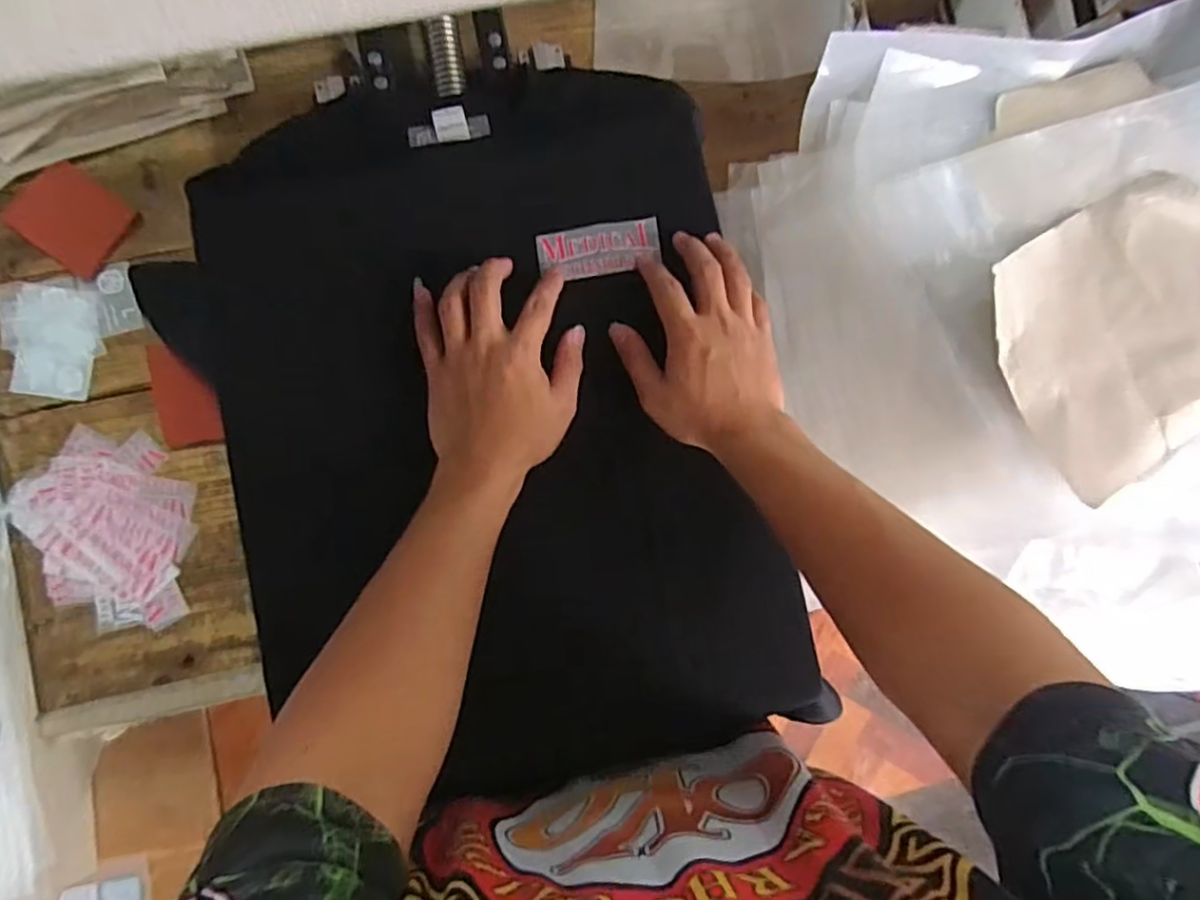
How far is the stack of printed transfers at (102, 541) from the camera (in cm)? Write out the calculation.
Edge pixels: (102, 434), (102, 633)
Real size ≈ 17.6 cm
Size in pixels = 633 − 434 = 199 px
Focal length ≈ 650 px
Distance = focal length × real size ÷ size in pixels = 650 × 17.6 ÷ 199 = 57.5 cm
